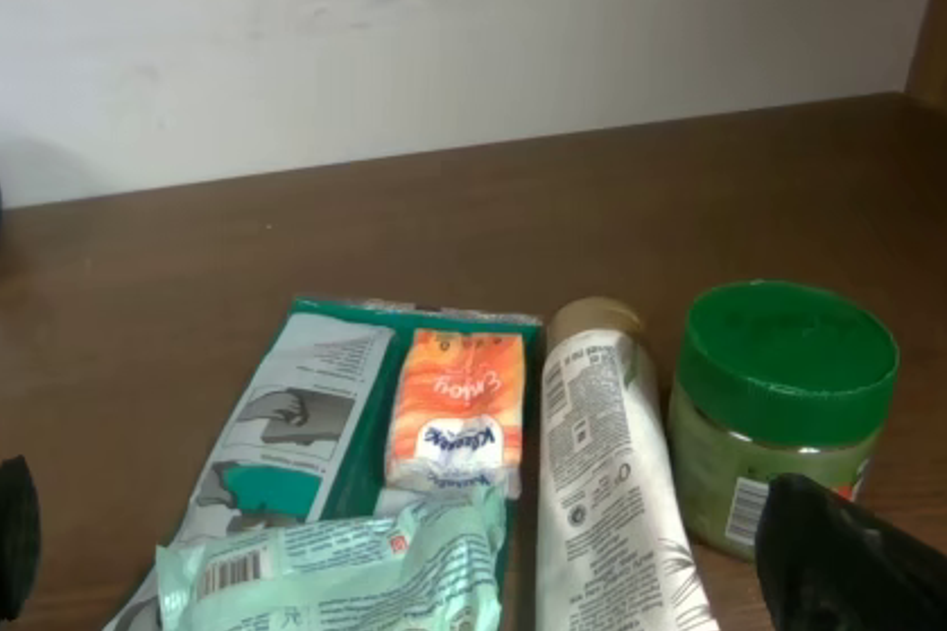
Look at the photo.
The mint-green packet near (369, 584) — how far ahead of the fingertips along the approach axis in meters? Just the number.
0.096
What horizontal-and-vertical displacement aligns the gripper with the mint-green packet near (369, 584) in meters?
0.004 left / 0.125 down
